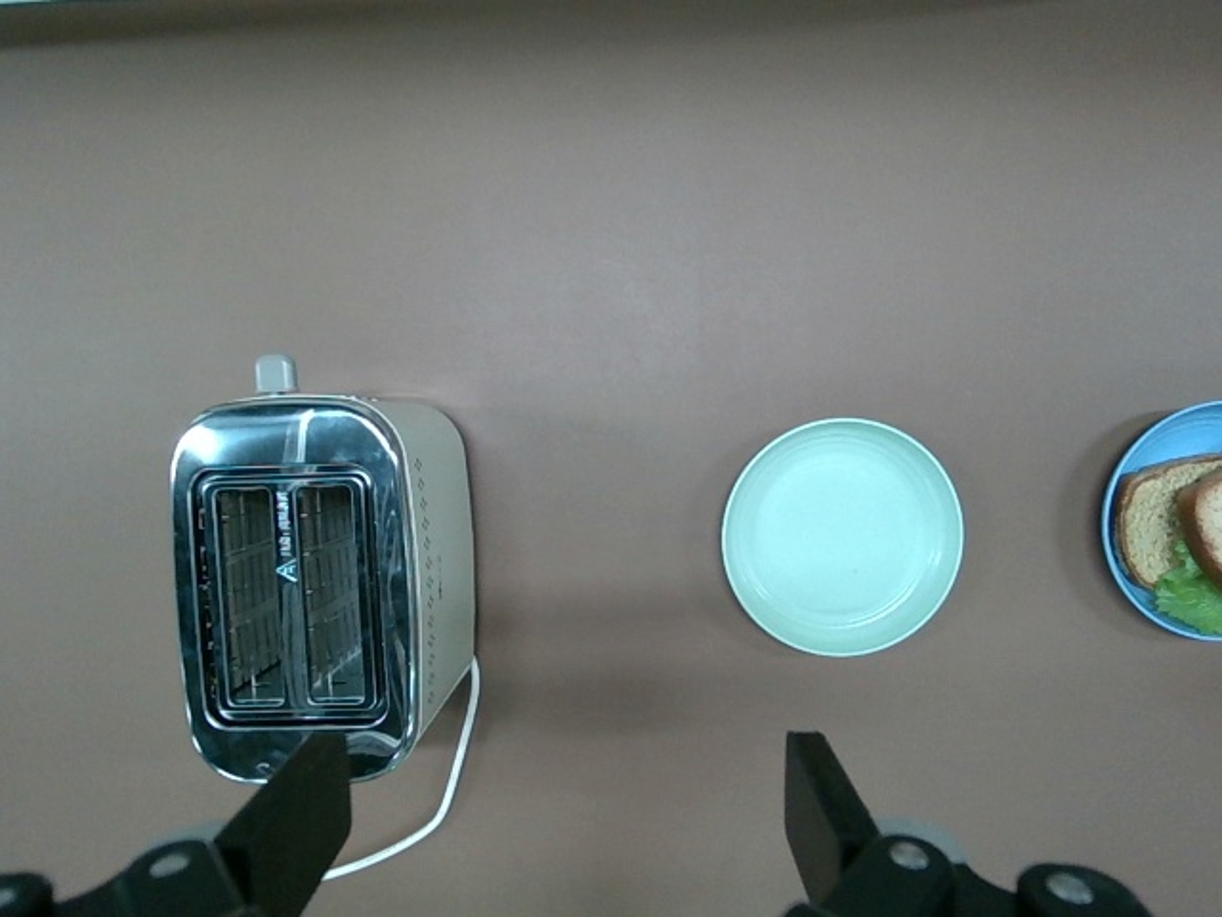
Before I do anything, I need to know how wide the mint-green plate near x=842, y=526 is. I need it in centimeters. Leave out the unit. 19.9
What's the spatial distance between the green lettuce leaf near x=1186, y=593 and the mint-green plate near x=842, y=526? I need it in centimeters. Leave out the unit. 27.5
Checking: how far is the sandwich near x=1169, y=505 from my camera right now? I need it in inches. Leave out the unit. 23.3
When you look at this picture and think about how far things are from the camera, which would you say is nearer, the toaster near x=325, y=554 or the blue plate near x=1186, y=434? toaster
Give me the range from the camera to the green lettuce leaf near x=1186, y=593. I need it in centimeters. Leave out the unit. 59.1
